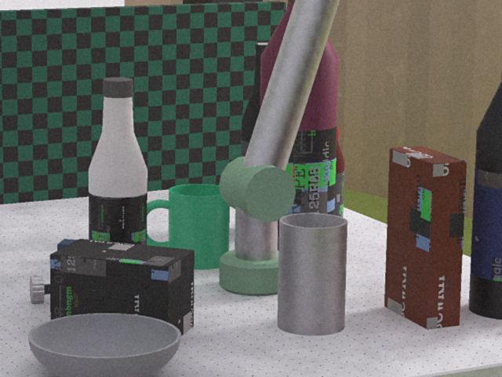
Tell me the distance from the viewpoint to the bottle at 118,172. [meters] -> 1.68 meters
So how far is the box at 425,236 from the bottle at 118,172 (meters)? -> 0.32 meters
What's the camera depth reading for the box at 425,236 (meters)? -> 1.64 meters
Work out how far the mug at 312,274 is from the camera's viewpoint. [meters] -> 1.61 meters
